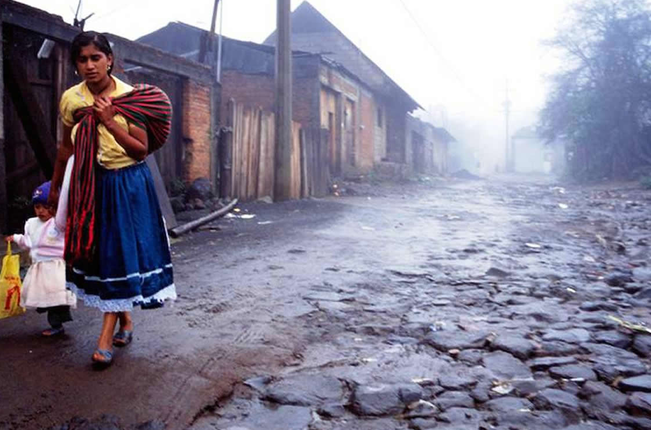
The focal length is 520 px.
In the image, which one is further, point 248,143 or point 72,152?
point 248,143

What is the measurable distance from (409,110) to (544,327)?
2414 centimetres

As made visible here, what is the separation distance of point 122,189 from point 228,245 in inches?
132

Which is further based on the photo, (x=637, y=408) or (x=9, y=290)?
(x=9, y=290)

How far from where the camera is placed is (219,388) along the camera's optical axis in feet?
6.94

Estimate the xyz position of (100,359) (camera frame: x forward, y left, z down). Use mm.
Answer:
(2237, 987, 633)

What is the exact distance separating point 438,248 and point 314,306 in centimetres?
258

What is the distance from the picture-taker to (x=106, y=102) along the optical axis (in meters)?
2.24

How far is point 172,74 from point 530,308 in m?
7.20

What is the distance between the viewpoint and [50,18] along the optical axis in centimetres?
590

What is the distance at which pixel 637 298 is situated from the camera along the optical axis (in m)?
3.51

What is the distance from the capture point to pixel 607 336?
271cm

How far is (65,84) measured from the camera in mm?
6125

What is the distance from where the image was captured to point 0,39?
14.8 feet

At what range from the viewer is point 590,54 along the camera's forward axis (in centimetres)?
2473

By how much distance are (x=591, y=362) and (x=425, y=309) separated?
3.55ft

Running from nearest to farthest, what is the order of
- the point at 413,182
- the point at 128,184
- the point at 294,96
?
1. the point at 128,184
2. the point at 294,96
3. the point at 413,182

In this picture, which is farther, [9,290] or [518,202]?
[518,202]

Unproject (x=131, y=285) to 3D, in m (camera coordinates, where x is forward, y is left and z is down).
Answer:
(2.29, 0.87, 0.32)

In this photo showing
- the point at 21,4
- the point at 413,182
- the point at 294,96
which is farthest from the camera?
the point at 413,182

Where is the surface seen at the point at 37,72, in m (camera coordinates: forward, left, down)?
(5.99, 3.36, -1.67)

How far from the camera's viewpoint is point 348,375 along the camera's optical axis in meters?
2.26

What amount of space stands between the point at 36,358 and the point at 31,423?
2.15ft
